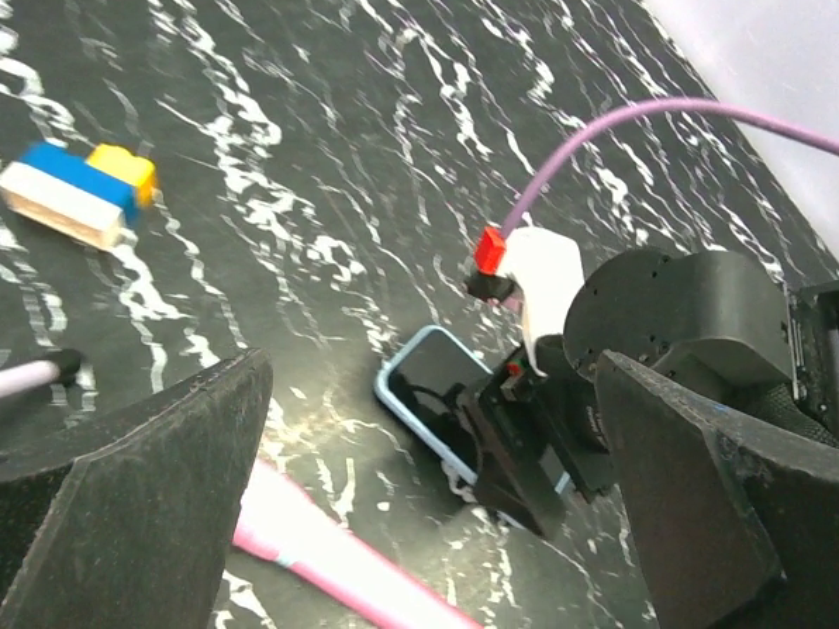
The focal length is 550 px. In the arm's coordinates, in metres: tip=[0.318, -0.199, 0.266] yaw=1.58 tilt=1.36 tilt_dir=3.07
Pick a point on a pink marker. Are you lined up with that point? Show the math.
Pink marker: at (283, 529)
Going straight down, the gripper lands at: (295, 483)
Error right in the picture: about -0.009 m
Error up in the picture: about -0.030 m
Picture right, in the arm's axes = (cos(yaw), sin(yaw)) = (cos(1.58), sin(1.58)) = (-0.009, 1.000)
Picture up, in the arm's axes = (-sin(yaw), cos(yaw)) = (-1.000, -0.009)
Move = error right * picture right + error up * picture up = -0.009 * (-0.009, 1.000) + (-0.030) * (-1.000, -0.009) = (0.030, -0.009) m
Goal = tip + move = (0.318, -0.199) + (0.030, -0.009) = (0.348, -0.208) m
Length of the move = sqrt(0.030^2 + (-0.009)^2) = 0.031 m
Lined up (within 0.02 m)? 0.031 >= 0.02, so no
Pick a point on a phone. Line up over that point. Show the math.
Phone: at (432, 367)
Going straight down, the gripper lands at: (295, 483)
Error right in the picture: about 0.087 m
Error up in the picture: about 0.085 m
Picture right, in the arm's axes = (cos(yaw), sin(yaw)) = (cos(1.58), sin(1.58)) = (-0.009, 1.000)
Picture up, in the arm's axes = (-sin(yaw), cos(yaw)) = (-1.000, -0.009)
Move = error right * picture right + error up * picture up = 0.087 * (-0.009, 1.000) + 0.085 * (-1.000, -0.009) = (-0.086, 0.086) m
Goal = tip + move = (0.318, -0.199) + (-0.086, 0.086) = (0.232, -0.113) m
Length of the move = sqrt((-0.086)^2 + 0.086^2) = 0.122 m
Lined up before the move (within 0.02 m)? 0.122 >= 0.02, so no
